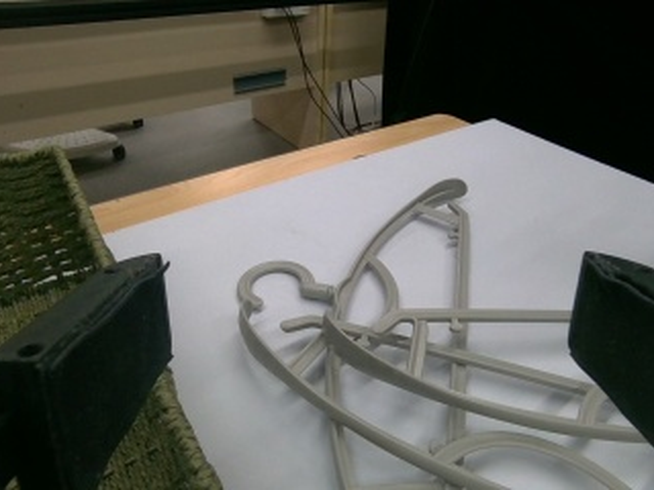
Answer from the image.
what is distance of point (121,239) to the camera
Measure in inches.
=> Approximately 16.6 in
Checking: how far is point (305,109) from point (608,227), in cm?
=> Approximately 154.6 cm
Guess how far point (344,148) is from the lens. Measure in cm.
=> Approximately 65.2 cm
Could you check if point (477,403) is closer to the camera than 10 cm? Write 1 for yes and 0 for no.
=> 0
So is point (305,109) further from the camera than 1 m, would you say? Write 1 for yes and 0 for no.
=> 1
